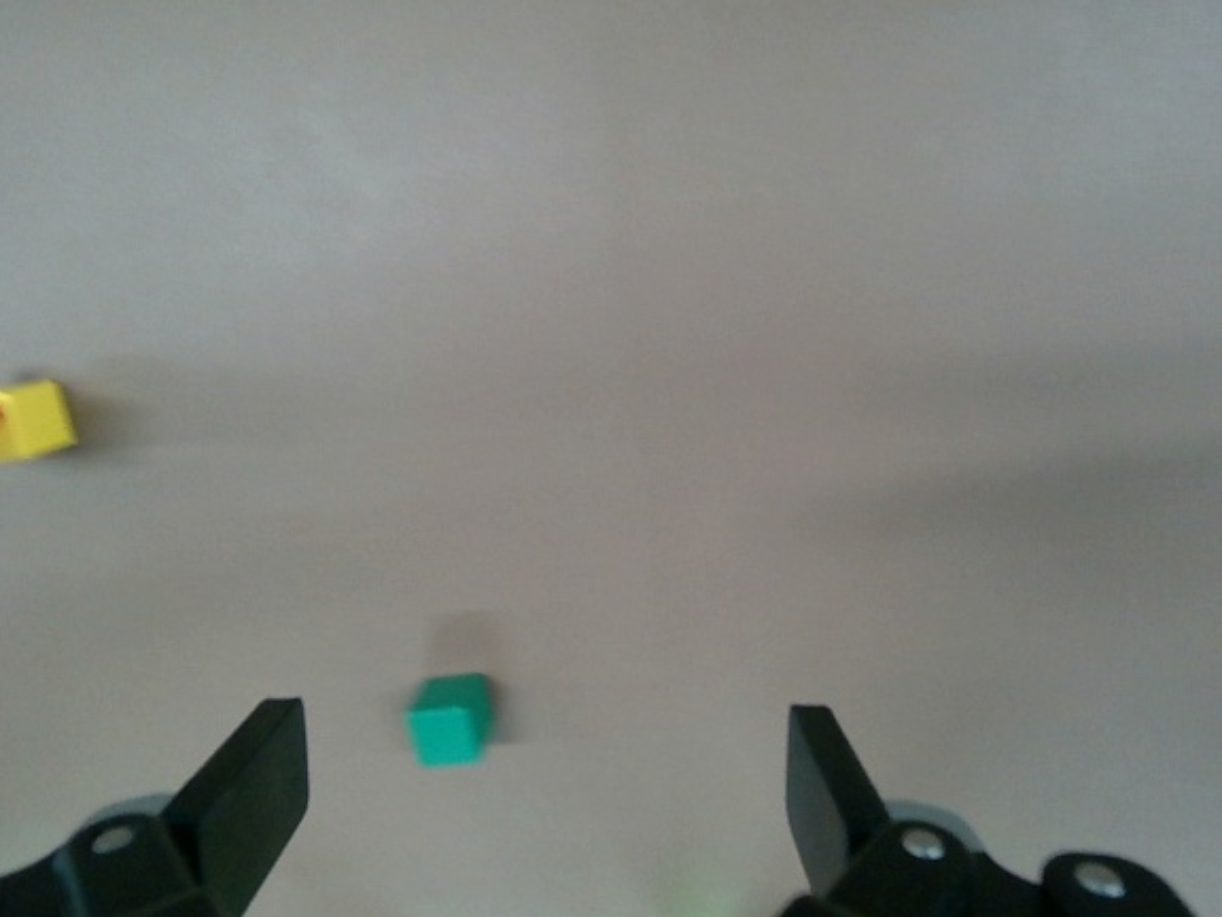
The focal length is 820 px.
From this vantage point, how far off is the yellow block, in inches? 23.6 inches
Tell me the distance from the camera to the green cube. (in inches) 23.4 inches
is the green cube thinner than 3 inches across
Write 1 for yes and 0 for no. 1
